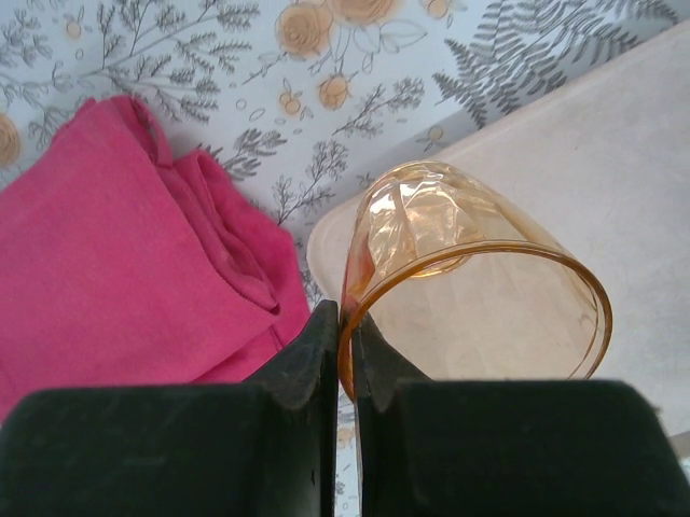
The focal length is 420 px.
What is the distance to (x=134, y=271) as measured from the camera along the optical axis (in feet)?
0.83

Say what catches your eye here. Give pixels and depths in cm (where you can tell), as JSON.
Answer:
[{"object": "orange glass", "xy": [474, 269]}, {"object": "folded magenta towel", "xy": [119, 237], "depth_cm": 24.7}, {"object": "pale pink tray", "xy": [604, 151], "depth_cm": 24.2}]

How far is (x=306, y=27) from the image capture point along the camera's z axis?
240 millimetres

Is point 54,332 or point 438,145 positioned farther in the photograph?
point 54,332

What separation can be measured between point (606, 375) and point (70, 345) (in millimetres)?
366

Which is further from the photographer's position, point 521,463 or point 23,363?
point 23,363

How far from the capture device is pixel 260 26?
0.795 ft

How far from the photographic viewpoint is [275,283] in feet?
0.91

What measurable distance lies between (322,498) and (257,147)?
0.740ft

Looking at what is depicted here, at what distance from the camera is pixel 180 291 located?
0.25 meters

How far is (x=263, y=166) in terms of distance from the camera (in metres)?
0.27

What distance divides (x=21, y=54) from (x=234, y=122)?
141 mm

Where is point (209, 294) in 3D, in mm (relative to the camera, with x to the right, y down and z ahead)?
(-77, 21, 246)

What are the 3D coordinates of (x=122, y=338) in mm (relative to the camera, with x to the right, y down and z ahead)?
(-141, 51, 271)

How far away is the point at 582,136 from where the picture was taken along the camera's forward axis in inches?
9.48

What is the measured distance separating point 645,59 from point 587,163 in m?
0.06

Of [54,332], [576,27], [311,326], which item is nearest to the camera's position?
[311,326]

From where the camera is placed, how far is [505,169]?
0.24 meters
